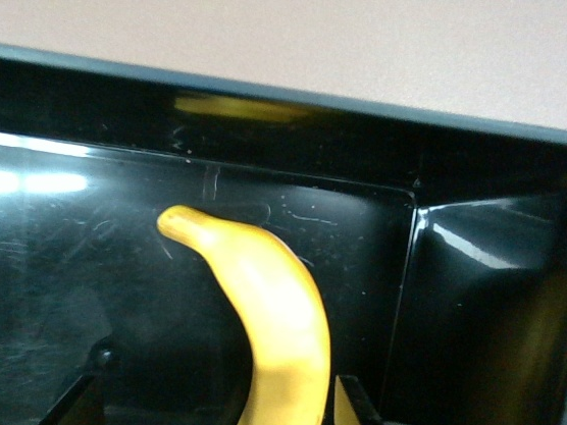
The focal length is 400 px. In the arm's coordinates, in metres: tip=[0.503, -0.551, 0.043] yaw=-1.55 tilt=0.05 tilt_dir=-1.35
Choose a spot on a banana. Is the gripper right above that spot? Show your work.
Banana: pixel (271, 289)
Going straight down, the gripper lands at: (220, 360)
Error right in the picture ≈ 0.023 m
Error up in the picture ≈ 0.044 m
Picture right, in the arm's axes = (cos(yaw), sin(yaw)) = (cos(-1.55), sin(-1.55)) = (0.021, -1.000)
Picture up, in the arm's axes = (-sin(yaw), cos(yaw)) = (1.000, 0.021)
Move = error right × picture right + error up × picture up = 0.023 × (0.021, -1.000) + 0.044 × (1.000, 0.021) = (0.044, -0.022) m
Target = tip + move = (0.503, -0.551) + (0.044, -0.022) = (0.547, -0.573) m
Length of the move = √(0.044² + (-0.022)²) = 0.049 m
Lined up (within 0.02 m)? 0.049 ≥ 0.02, so no
